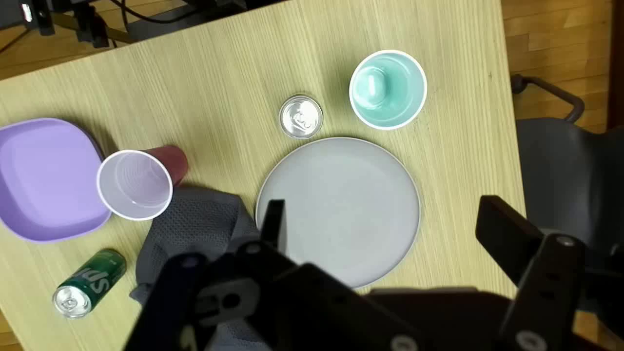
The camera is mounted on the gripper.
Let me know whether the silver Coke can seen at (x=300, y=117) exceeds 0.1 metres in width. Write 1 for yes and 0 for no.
0

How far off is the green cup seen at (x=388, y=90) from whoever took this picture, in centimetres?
about 53.8 centimetres

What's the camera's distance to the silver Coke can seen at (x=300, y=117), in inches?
about 17.5 inches

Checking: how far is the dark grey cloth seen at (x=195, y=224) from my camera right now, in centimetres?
about 55.0 centimetres

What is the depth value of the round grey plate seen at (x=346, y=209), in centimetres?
about 58.5 centimetres

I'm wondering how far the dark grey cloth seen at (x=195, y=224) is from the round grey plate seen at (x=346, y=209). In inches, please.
about 9.4 inches

